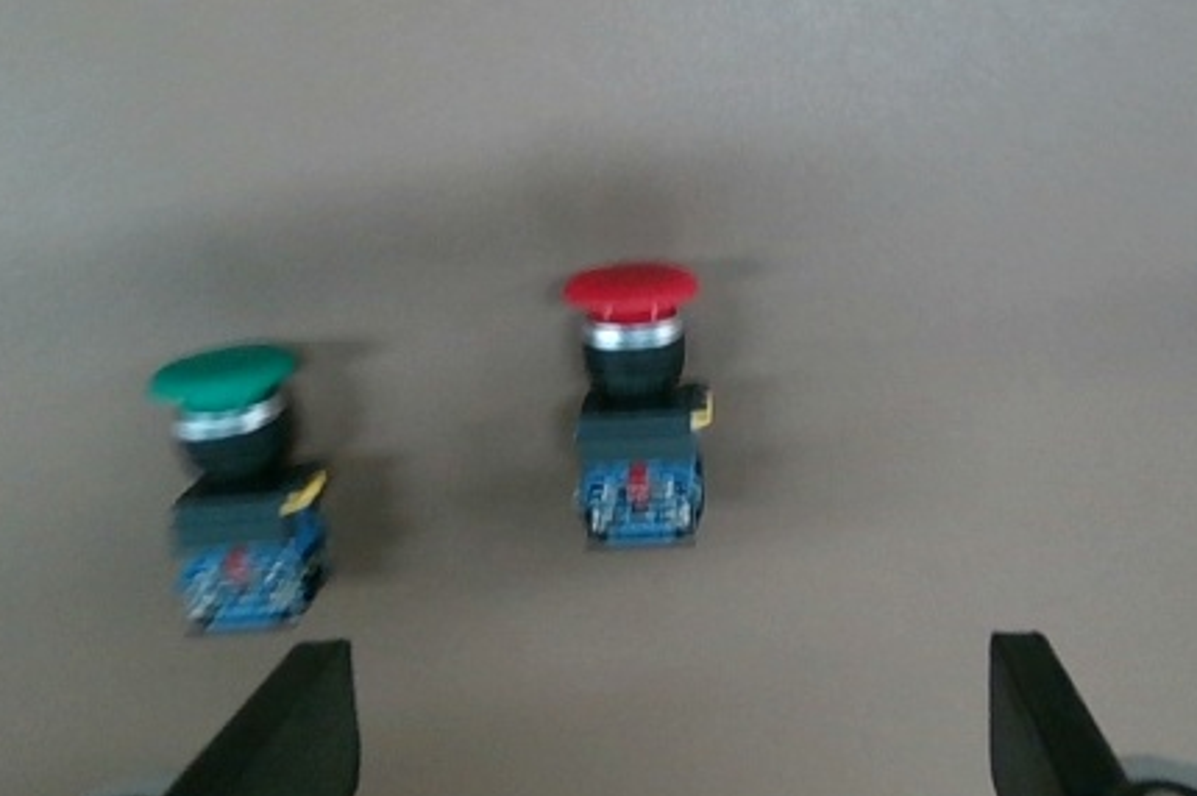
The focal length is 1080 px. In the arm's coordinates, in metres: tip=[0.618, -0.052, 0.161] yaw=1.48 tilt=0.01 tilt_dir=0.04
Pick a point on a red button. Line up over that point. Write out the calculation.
Red button: pixel (636, 402)
Where the gripper would land: (701, 397)
Offset right in the picture ~ -0.019 m
Offset up in the picture ~ -0.001 m
Picture right, in the arm's axes = (cos(yaw), sin(yaw)) = (cos(1.48), sin(1.48)) = (0.091, 0.996)
Picture up, in the arm's axes = (-sin(yaw), cos(yaw)) = (-0.996, 0.091)
Move = offset right * picture right + offset up * picture up = -0.019 * (0.091, 0.996) + (-0.001) * (-0.996, 0.091) = (-0.001, -0.019) m
Goal = tip + move = (0.618, -0.052) + (-0.001, -0.019) = (0.617, -0.071) m
Length of the move = sqrt((-0.001)**2 + (-0.019)**2) = 0.019 m
Lined up to begin with (within 0.02 m)? 0.019 < 0.02, so yes
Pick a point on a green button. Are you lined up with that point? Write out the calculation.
Green button: pixel (238, 488)
Where the gripper would land: (701, 397)
Offset right in the picture ~ -0.137 m
Offset up in the picture ~ -0.026 m
Picture right, in the arm's axes = (cos(yaw), sin(yaw)) = (cos(1.48), sin(1.48)) = (0.091, 0.996)
Picture up, in the arm's axes = (-sin(yaw), cos(yaw)) = (-0.996, 0.091)
Move = offset right * picture right + offset up * picture up = -0.137 * (0.091, 0.996) + (-0.026) * (-0.996, 0.091) = (0.013, -0.139) m
Goal = tip + move = (0.618, -0.052) + (0.013, -0.139) = (0.631, -0.191) m
Length of the move = sqrt(0.013**2 + (-0.139)**2) = 0.140 m
Lined up (within 0.02 m)? 0.140 >= 0.02, so no
